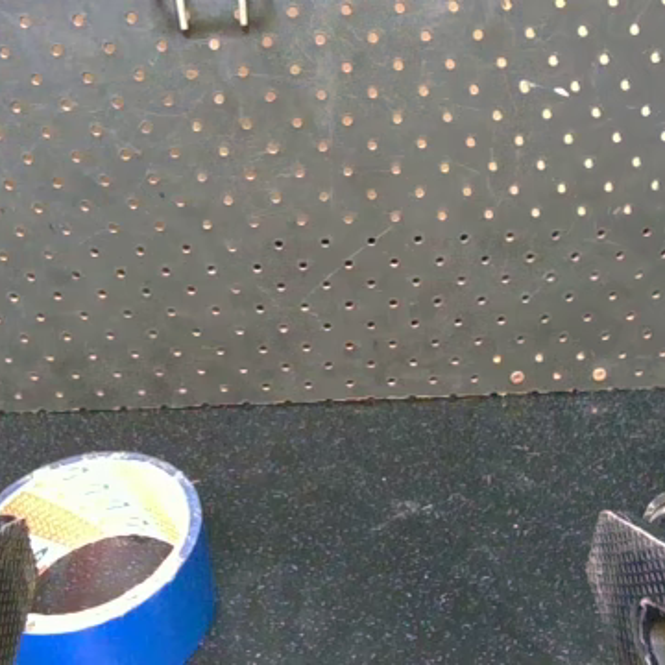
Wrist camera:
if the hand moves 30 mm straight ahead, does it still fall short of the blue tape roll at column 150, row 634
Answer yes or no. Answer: yes
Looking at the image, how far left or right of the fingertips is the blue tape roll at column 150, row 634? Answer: left 5.9 cm
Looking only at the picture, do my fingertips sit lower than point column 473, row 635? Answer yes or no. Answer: no
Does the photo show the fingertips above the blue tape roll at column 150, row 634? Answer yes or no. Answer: yes
